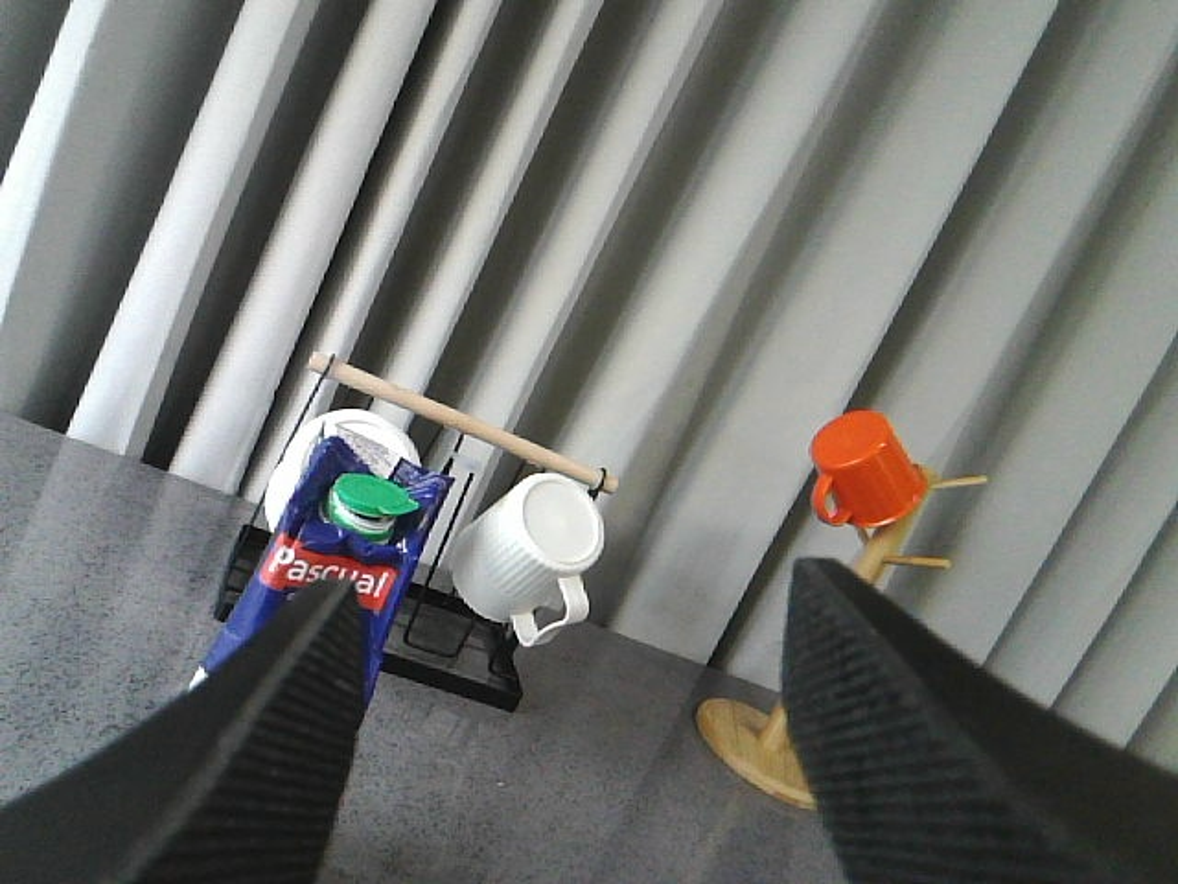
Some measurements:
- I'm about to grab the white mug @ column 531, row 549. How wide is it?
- 11.3 cm
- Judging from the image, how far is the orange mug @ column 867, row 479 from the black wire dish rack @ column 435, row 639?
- 35.5 cm
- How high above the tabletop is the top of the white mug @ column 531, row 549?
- 15.9 cm
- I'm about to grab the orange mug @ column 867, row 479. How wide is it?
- 8.3 cm
